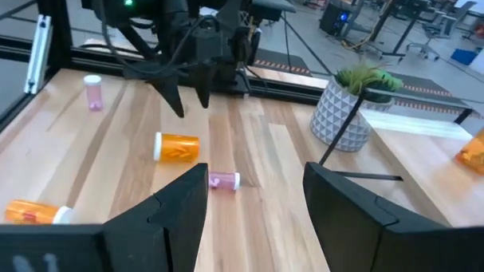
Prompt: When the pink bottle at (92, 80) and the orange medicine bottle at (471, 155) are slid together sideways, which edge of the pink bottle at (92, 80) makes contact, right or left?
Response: right

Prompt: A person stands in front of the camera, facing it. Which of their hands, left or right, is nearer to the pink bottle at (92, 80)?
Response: right

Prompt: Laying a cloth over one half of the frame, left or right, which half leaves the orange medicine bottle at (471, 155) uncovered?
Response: left

